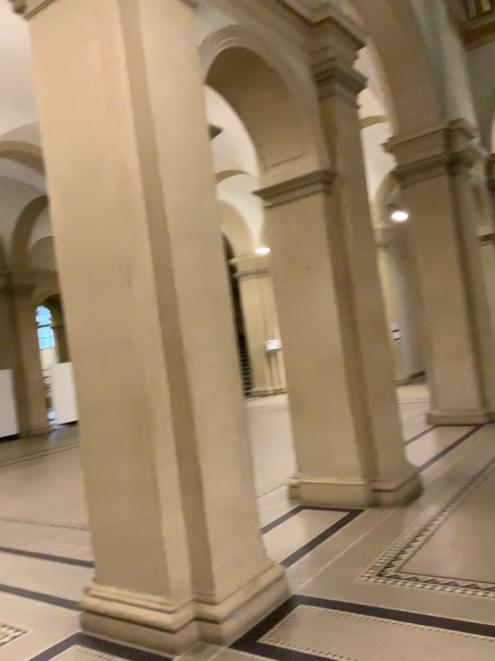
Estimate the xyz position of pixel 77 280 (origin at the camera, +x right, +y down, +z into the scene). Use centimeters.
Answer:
(-105, -31, 360)

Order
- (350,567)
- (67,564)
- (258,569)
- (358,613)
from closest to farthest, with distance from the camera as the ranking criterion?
(358,613), (258,569), (350,567), (67,564)

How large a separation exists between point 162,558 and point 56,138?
2.66 metres

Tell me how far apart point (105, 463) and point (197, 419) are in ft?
2.14

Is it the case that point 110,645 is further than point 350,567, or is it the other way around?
point 350,567

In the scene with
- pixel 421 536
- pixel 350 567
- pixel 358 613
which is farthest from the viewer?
pixel 421 536

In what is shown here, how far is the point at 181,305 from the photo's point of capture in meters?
3.48

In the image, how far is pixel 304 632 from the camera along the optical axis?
320 cm

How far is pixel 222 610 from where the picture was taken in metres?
3.27

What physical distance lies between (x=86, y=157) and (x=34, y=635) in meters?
2.96

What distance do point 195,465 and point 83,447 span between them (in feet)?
2.49

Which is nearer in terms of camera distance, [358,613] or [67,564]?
[358,613]

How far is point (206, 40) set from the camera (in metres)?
3.85

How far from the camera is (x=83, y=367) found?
11.8 ft

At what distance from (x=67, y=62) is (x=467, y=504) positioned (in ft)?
14.9

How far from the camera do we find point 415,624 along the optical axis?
3134mm

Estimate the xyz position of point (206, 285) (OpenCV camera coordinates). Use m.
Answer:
(-0.26, -0.27, 3.57)

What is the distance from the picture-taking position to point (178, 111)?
12.0 ft

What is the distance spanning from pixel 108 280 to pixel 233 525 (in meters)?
1.67

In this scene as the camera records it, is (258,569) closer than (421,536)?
Yes

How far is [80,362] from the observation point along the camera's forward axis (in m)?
3.60

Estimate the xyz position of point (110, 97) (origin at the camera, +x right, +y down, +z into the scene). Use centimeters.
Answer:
(-80, -137, 341)

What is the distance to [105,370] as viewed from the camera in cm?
350
